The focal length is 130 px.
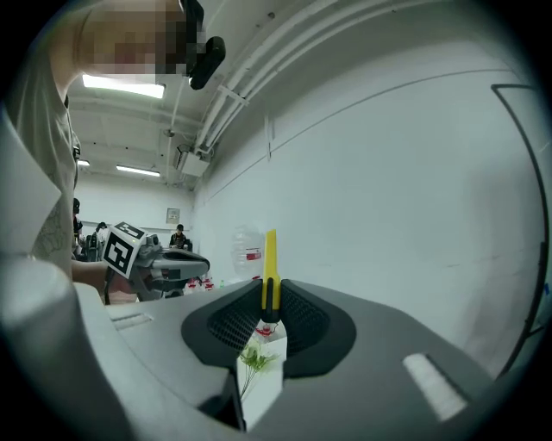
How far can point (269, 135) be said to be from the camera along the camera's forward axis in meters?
1.28

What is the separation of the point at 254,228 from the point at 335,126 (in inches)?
40.84

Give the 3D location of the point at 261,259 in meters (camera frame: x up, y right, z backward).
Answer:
(-0.369, -0.126, -1.116)

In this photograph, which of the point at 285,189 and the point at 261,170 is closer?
the point at 285,189

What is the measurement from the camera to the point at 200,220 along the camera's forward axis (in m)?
3.09

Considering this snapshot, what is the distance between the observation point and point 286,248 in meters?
1.00

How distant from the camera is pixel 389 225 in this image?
1.712ft

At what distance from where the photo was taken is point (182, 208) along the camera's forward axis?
3.96 metres

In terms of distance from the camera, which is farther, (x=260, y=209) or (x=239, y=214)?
(x=239, y=214)

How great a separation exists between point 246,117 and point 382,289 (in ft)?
8.47

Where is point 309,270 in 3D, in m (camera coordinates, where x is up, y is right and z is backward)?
(-0.355, 0.225, -0.838)

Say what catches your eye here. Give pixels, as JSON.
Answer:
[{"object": "knife", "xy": [271, 258]}]

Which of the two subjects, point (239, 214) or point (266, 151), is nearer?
point (266, 151)

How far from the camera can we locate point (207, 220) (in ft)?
8.60

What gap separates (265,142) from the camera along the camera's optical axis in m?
1.33

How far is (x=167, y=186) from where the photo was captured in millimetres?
3585

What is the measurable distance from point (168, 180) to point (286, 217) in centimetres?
434.5

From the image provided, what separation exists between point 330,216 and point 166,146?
3697 millimetres
